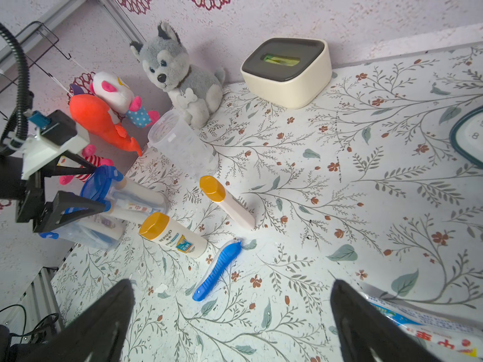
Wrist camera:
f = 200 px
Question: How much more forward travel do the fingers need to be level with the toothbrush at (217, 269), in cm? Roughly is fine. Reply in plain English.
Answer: Moving straight along its axis, the tool tip reaches the level of the toothbrush at (217, 269) after 16 centimetres.

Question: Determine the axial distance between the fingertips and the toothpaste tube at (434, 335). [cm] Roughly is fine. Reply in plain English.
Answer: Depth-wise, along the approach, the toothpaste tube at (434, 335) lies in front of the fingers by 4 centimetres.

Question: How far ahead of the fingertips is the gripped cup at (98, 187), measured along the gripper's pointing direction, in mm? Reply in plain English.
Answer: In the gripper's forward direction, the gap from the tips to the gripped cup at (98, 187) measures 243 millimetres.

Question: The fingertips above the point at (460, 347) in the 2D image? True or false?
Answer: True.

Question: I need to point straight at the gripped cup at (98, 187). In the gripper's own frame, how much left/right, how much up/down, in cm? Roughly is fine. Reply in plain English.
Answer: In gripper coordinates, pointing the fingers straight at the gripped cup at (98, 187) calls for a shift of 24 centimetres left and 8 centimetres down.

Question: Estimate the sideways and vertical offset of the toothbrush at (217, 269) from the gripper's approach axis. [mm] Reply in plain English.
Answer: To center the toothbrush at (217, 269) on the tool axis, the gripper moves 25 millimetres left and 175 millimetres down.

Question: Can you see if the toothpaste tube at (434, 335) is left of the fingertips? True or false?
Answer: False.

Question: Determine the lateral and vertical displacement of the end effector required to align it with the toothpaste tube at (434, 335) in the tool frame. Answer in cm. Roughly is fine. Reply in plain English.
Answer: To center the toothpaste tube at (434, 335) on the tool axis, the gripper moves 18 centimetres right and 11 centimetres down.

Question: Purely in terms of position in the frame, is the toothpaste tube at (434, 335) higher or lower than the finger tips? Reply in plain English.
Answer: In the frame, the toothpaste tube at (434, 335) appears lower than the finger tips.

